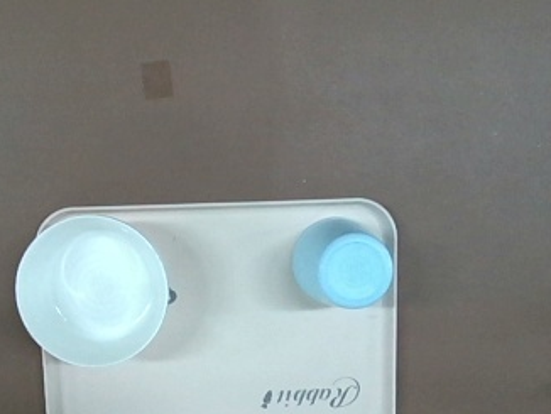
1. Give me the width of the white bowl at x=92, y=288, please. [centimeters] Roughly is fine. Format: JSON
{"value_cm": 12}
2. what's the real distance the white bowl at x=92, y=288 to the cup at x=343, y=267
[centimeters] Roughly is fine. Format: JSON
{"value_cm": 21}
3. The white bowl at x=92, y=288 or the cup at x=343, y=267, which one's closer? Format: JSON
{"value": "cup"}
